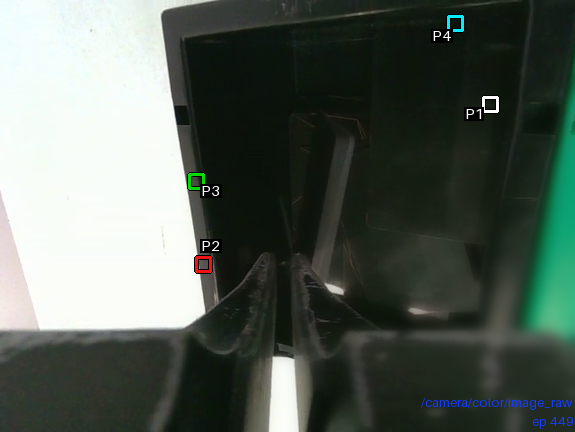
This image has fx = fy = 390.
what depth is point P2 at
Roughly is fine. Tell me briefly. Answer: It's roughly 16 cm from the lens.
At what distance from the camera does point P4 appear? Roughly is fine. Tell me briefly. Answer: Estimated at 14 cm.
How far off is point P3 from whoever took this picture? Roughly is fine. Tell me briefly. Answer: It's 15 cm away.
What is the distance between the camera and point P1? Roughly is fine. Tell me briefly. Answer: Depth: 15 cm.
